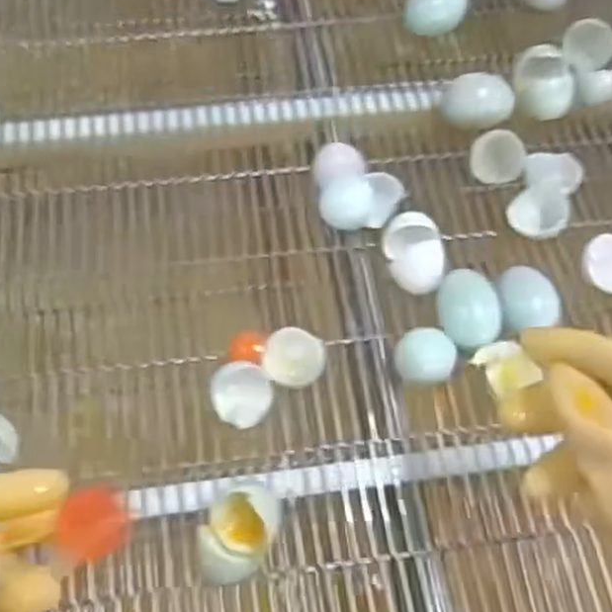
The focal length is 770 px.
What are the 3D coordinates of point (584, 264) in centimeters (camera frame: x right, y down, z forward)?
(22.1, -3.2, 62.0)

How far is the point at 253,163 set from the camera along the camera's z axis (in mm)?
832

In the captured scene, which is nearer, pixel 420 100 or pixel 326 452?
pixel 326 452

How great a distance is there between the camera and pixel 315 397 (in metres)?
0.568

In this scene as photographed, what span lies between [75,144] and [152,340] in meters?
0.186

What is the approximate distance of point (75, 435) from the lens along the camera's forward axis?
0.691 metres

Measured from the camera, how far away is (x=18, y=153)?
26.11 inches

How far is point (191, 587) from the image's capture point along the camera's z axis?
0.509m

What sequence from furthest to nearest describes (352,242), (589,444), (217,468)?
(352,242), (217,468), (589,444)

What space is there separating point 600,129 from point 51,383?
1.841 ft

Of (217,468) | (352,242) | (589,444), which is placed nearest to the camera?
(589,444)

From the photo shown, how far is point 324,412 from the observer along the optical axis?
0.566 m

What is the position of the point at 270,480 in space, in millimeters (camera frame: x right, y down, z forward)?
(-25, 124, 540)

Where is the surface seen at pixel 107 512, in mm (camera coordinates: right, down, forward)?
(-93, 97, 352)

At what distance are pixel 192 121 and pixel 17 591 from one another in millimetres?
462

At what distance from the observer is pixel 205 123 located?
0.684 meters

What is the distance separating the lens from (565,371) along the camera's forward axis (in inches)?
15.44

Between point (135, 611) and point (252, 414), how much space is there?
0.153m

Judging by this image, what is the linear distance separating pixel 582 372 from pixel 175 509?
0.289 m

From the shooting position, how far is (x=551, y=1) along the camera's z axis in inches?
30.22

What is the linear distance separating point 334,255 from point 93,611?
324 millimetres

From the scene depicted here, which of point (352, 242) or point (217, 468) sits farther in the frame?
point (352, 242)
